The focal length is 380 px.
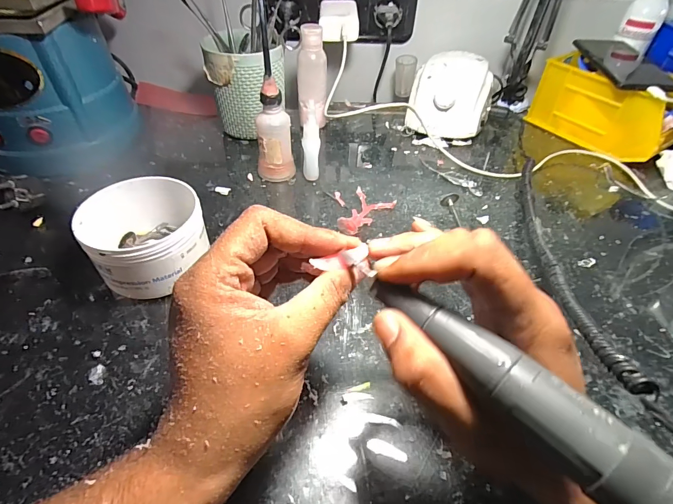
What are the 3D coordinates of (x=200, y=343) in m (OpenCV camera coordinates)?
(-0.059, 0.040, 0.165)

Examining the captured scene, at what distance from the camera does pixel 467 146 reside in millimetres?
513

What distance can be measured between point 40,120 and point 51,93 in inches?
1.18

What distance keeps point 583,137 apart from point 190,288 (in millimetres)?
558

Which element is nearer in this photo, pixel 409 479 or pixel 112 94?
pixel 409 479

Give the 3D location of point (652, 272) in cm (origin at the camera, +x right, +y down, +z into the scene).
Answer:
(29.7, 2.0, 35.6)

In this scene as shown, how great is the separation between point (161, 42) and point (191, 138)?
17.2cm

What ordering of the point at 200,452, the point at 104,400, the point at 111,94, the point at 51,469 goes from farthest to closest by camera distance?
the point at 111,94 > the point at 104,400 > the point at 51,469 > the point at 200,452

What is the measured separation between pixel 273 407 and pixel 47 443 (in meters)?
0.17

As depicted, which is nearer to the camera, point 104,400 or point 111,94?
point 104,400

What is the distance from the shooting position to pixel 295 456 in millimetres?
235

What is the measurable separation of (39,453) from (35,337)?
0.09m

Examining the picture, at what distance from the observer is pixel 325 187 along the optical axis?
0.43m

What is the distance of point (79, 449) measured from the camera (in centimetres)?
23.1

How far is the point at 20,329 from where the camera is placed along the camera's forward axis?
11.32 inches

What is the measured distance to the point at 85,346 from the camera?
0.918 feet

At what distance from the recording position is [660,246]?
0.38 m

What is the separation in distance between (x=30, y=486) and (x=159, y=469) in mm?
121

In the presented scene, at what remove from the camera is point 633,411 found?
0.26 m

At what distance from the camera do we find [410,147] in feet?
1.65

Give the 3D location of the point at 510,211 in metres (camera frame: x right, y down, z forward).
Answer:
(0.190, -0.044, 0.415)

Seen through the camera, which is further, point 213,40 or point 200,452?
point 213,40

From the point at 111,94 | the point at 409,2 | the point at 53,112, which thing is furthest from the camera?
the point at 409,2
